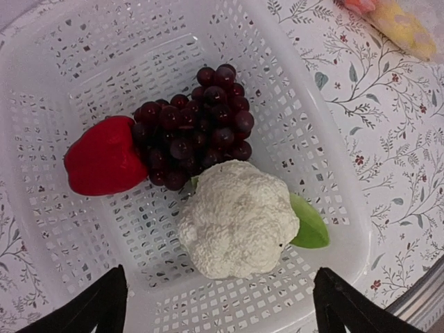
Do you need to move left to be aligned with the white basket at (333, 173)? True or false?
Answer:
False
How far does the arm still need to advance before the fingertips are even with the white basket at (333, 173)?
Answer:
3.4 inches along the approach axis.
